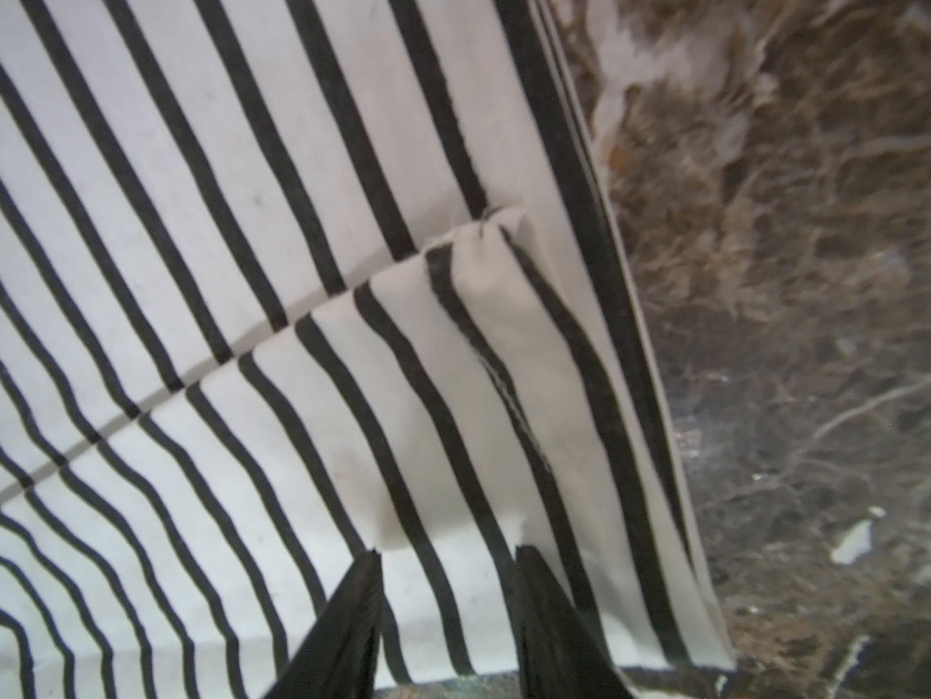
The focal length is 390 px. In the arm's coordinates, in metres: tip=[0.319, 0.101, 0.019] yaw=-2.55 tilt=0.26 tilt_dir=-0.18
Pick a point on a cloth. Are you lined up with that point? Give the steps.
Cloth: pixel (225, 380)
Where the gripper would land: (456, 539)
Offset right in the picture ≈ -0.062 m
Offset up in the picture ≈ 0.038 m
Picture right, in the arm's axes = (cos(yaw), sin(yaw)) = (cos(-2.55), sin(-2.55)) = (-0.830, -0.558)
Picture up, in the arm's axes = (-sin(yaw), cos(yaw)) = (0.558, -0.830)
Move = offset right × picture right + offset up × picture up = -0.062 × (-0.830, -0.558) + 0.038 × (0.558, -0.830) = (0.073, 0.003) m
New position = tip + move = (0.319, 0.101) + (0.073, 0.003) = (0.392, 0.104) m
Length of the move = √(0.073² + 0.003²) = 0.073 m
Lined up (within 0.02 m)? 0.073 ≥ 0.02, so no
